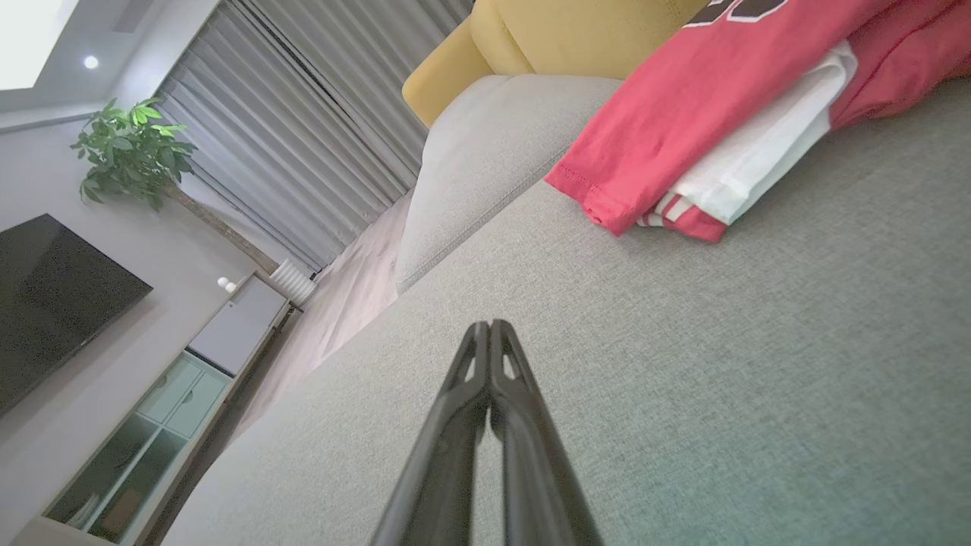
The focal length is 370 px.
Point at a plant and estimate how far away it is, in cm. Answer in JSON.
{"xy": [129, 152], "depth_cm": 252.1}
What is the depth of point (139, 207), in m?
2.81
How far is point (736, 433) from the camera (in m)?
0.14
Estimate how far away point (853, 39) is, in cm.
16.9
